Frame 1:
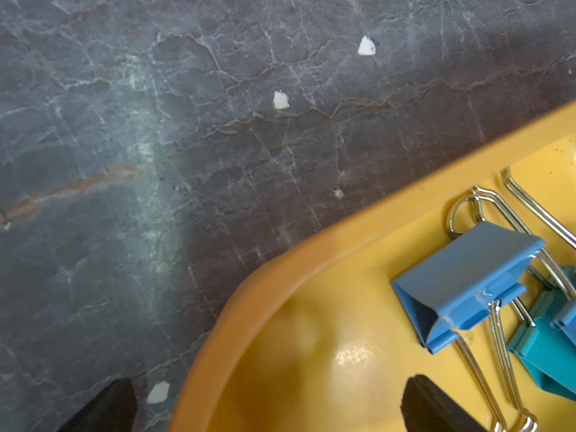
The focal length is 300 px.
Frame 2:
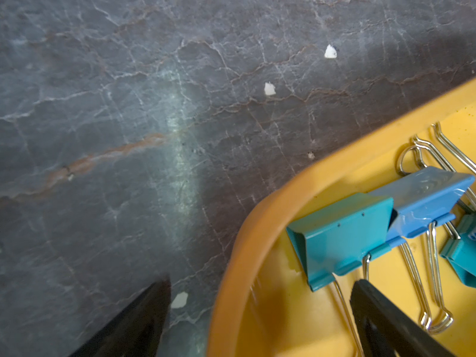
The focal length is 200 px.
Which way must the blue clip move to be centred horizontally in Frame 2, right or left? left
